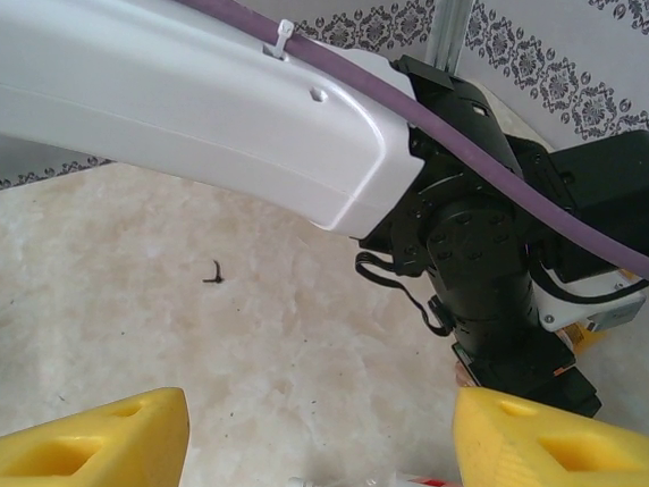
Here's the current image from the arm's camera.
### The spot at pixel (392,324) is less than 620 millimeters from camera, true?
Yes

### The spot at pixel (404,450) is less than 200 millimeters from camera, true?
No

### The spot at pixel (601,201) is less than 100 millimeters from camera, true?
No

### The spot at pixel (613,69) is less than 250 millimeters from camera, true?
No

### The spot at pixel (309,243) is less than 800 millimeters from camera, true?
Yes

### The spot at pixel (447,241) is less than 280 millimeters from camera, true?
Yes

